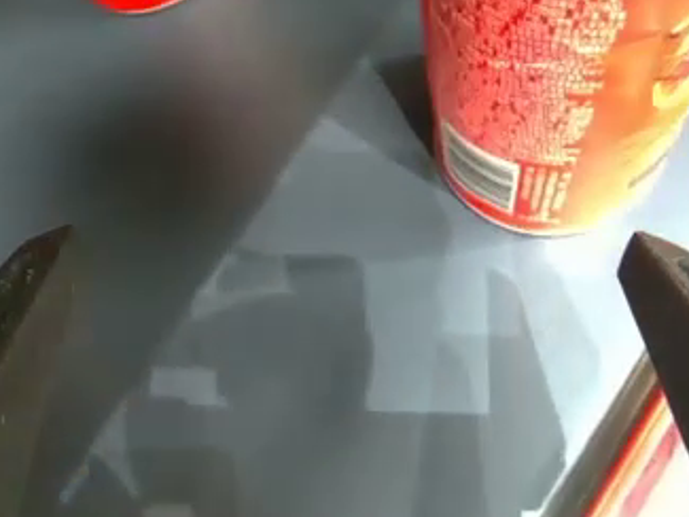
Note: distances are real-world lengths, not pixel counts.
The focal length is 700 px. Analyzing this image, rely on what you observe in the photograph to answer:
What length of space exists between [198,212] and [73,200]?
47 mm

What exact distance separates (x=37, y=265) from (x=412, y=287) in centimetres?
12.1

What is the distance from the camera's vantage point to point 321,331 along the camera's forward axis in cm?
20.4

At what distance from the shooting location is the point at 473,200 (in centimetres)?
20.0

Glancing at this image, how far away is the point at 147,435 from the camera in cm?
20.1

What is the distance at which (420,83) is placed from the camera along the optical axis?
22.9 centimetres

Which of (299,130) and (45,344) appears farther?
(299,130)

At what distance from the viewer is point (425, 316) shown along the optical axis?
20.2 centimetres

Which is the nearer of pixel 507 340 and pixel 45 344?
pixel 45 344

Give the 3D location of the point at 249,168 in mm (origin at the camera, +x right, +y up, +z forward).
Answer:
(-31, 29, 228)

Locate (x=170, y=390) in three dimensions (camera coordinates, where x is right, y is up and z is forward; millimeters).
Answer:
(-52, -40, 204)

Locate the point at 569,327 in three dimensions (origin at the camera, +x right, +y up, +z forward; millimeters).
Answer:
(62, -19, 196)

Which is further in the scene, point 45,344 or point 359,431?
point 359,431

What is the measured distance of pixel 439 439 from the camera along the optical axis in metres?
0.189

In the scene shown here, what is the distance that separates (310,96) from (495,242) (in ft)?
0.257

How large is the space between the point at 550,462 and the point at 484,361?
0.104 ft

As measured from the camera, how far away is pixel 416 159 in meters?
0.220

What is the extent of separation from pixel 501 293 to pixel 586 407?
3.8 centimetres

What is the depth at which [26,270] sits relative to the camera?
4.09 inches

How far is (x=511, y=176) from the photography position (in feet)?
0.570

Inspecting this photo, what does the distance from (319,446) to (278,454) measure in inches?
0.46
